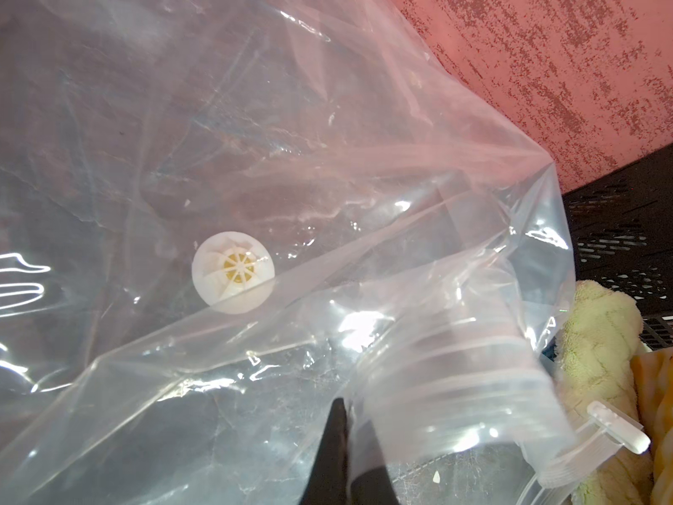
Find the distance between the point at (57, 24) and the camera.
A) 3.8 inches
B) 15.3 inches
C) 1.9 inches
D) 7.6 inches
D
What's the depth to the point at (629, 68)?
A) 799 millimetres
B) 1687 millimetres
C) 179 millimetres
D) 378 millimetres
D
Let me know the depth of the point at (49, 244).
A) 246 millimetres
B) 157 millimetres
B
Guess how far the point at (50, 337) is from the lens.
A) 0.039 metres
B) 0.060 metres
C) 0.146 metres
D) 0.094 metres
C
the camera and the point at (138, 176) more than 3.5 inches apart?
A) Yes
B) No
A
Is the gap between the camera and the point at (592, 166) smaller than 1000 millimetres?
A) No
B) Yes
B
